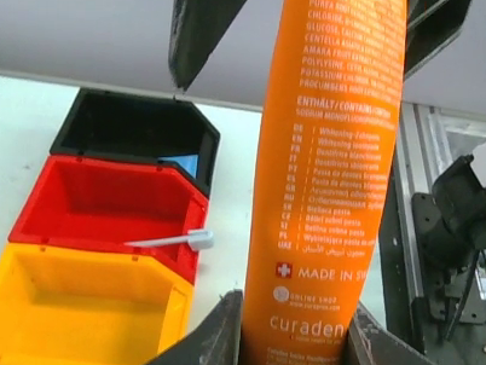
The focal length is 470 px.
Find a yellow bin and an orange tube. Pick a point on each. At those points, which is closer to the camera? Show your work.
Yellow bin: at (75, 317), depth ≈ 49.4 cm
Orange tube: at (328, 135), depth ≈ 10.3 cm
Compare the depths: 10.3 < 49.4
Answer: orange tube
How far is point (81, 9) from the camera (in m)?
0.690
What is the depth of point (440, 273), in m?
0.592
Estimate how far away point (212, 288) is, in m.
0.543
